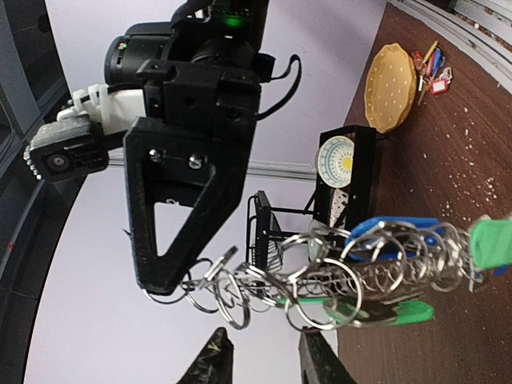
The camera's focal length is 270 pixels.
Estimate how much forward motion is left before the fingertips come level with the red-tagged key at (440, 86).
Approximately 32.8 centimeters.
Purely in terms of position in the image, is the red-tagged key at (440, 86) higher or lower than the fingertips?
In the image, the red-tagged key at (440, 86) appears higher than the fingertips.
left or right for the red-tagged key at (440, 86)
Confirmed: right.
